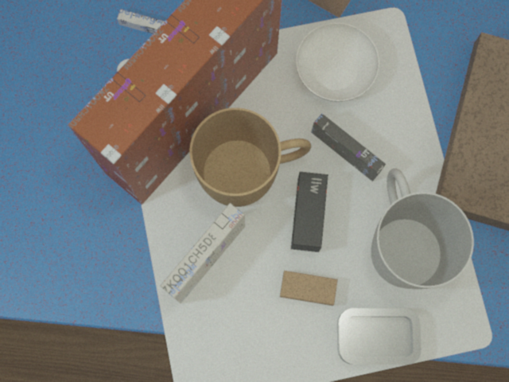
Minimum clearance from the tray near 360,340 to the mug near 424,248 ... 0.022 m
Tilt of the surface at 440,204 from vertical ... 3°
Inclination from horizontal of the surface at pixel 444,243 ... 83°
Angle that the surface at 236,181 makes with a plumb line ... 90°
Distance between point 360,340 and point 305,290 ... 0.082 m
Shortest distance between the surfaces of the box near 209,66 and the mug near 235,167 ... 0.012 m
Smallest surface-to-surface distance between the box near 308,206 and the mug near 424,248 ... 0.055 m
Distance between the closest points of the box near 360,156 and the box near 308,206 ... 0.036 m
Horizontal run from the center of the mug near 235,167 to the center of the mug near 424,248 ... 0.216 m
